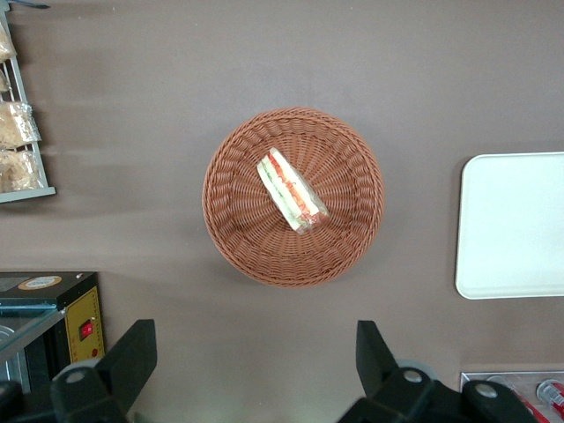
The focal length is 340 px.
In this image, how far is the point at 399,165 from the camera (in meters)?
0.593

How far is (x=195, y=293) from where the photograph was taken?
2.093ft

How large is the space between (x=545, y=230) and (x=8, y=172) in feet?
3.068

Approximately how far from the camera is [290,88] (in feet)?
1.871

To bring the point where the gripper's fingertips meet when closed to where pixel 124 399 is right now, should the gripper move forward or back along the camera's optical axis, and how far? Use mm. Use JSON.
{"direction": "back", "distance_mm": 44}

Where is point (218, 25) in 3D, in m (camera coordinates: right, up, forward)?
(-0.108, 0.310, 0.554)

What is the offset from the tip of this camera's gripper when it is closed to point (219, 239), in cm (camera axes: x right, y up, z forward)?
(-9.4, 1.4, 40.0)

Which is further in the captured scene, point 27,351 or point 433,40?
point 433,40

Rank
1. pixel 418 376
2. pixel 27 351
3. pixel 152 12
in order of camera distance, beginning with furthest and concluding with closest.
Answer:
pixel 152 12
pixel 27 351
pixel 418 376

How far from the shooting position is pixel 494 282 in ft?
2.068

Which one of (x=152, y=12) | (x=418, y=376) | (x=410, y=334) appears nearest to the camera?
(x=418, y=376)

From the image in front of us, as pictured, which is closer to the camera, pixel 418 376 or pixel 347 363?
pixel 418 376

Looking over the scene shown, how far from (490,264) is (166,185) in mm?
603

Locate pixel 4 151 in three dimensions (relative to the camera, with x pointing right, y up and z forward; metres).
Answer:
(-0.462, 0.107, 0.562)

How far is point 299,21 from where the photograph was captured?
552 millimetres

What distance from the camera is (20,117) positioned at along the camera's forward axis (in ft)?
1.819

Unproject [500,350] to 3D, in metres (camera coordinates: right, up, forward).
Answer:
(0.419, -0.260, 0.657)

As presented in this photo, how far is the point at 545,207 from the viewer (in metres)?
0.605

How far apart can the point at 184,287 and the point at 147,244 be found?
0.104 metres

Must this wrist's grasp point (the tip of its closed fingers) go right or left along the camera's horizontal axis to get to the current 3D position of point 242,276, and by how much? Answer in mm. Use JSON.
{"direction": "left", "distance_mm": 65}

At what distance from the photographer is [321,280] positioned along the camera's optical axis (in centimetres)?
57.7

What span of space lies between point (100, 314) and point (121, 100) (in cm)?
39.4

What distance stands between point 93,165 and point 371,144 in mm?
485

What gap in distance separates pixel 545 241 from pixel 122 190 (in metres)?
0.768

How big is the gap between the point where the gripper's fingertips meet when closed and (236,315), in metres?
0.507

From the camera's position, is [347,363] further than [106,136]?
Yes

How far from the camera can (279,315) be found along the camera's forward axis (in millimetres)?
646
